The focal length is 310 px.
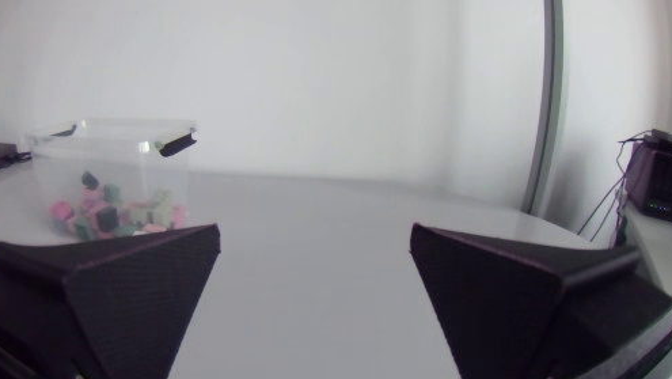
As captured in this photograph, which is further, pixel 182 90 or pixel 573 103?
pixel 573 103

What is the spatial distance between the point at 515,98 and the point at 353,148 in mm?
523

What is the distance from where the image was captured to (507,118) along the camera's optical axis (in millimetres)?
812

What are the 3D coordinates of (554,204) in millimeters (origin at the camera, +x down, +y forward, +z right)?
(81, 939, 810)

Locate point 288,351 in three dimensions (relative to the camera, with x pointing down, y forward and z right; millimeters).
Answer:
(163, 276, -44)

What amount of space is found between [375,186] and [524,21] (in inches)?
27.22

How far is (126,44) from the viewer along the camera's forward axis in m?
0.653

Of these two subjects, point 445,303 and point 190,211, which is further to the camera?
point 190,211

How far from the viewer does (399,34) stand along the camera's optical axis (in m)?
0.713

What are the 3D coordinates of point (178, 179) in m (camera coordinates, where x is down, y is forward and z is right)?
(-0.010, 0.440, -0.246)

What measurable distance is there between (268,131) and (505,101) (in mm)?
692

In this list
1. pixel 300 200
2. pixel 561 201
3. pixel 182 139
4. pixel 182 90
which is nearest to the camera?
pixel 182 139

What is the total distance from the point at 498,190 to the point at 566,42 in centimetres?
51.3

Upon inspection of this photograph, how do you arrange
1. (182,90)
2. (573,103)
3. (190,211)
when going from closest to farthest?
(190,211)
(182,90)
(573,103)

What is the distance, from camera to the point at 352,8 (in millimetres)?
682

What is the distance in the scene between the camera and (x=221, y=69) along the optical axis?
711mm

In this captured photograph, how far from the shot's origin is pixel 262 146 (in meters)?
0.788

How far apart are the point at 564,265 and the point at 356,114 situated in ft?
2.480

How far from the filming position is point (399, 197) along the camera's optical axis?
28.06 inches

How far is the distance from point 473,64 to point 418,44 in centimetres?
17.3

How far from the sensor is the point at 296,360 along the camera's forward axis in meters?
0.265

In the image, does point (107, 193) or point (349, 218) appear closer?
point (107, 193)

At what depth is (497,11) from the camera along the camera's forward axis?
699mm
